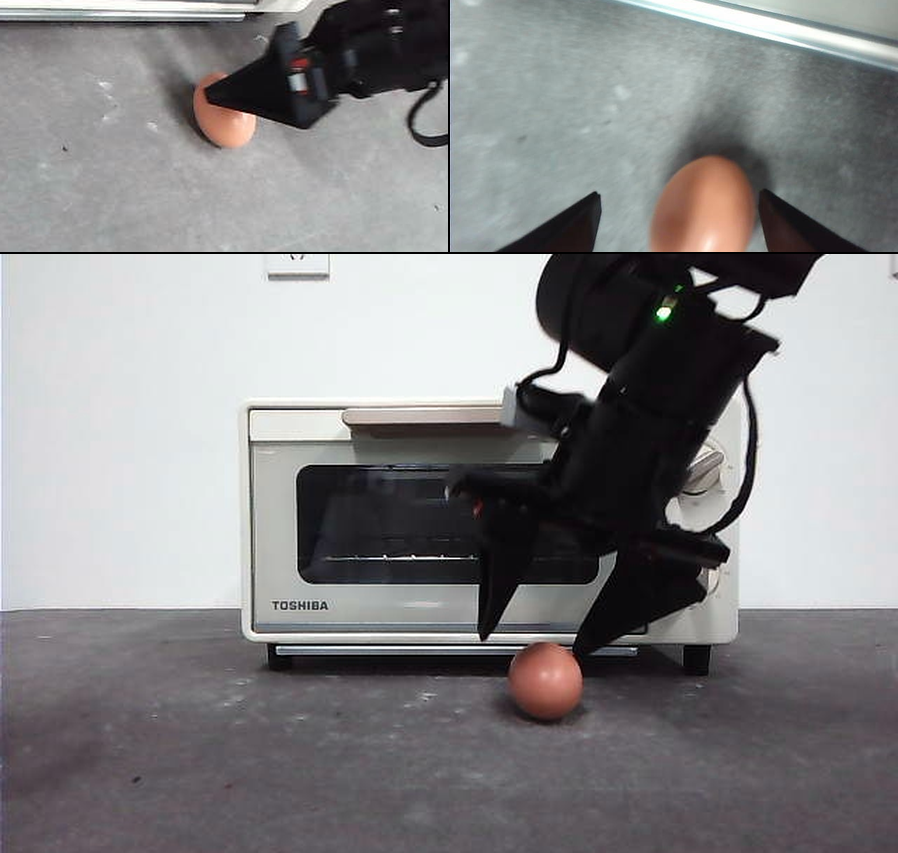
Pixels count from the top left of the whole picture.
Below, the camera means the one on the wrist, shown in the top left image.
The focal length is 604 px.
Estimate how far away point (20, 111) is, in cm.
38.4
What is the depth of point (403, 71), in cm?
38.2
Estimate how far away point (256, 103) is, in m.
0.42
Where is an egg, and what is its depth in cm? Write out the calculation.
Location: (220, 120)
Edges: (198, 85), (242, 144)
Apparent size = √((242 - 198)² + (144 - 85)²) = 74 px
True size ≈ 5.5 cm
Depth = focal length · true size / apparent size = 604 · 5.5 / 74 = 44.9 cm
